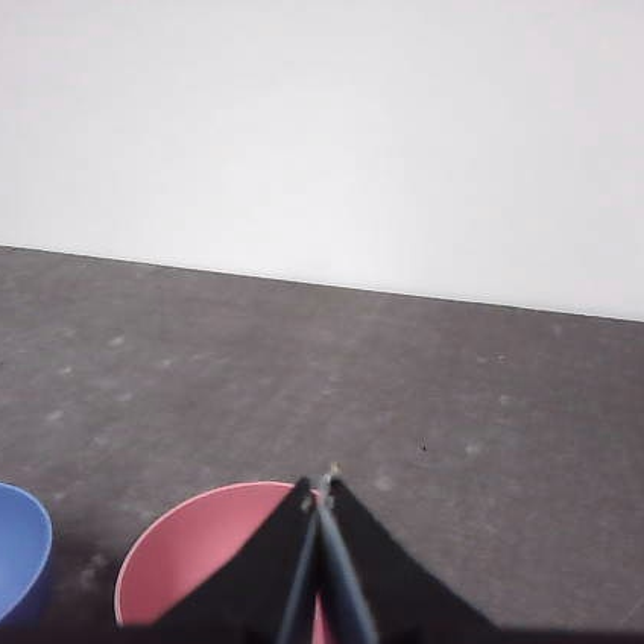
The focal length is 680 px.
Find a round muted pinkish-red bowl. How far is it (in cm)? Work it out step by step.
Location: (193, 538)
Edge pixels: (115, 604), (263, 481)
Span in the image = √((263 - 115)² + (604 - 481)²) = 192 px
Physical span ≈ 11.6 cm
Depth = focal length × physical span / span in the image = 680 × 11.6 / 192 = 41.1 cm
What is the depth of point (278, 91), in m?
0.756
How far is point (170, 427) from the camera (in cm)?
61.7
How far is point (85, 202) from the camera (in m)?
0.911
